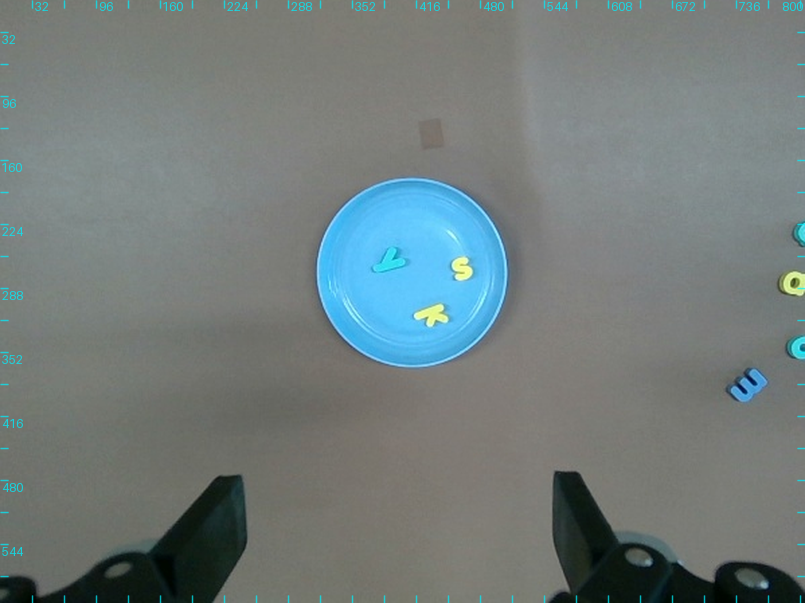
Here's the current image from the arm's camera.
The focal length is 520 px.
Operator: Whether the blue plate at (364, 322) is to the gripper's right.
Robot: No
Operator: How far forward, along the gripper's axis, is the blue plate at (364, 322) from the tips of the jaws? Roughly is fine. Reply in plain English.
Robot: Projected onto the approach axis, the distance from the fingertips to the blue plate at (364, 322) comes to 40 centimeters.
